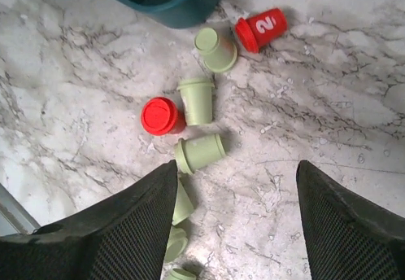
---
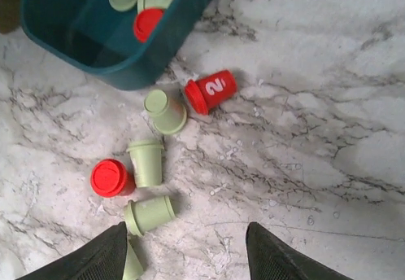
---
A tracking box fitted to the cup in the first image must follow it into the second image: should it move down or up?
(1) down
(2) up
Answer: (1)
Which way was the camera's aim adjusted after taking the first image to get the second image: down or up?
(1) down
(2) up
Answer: (2)
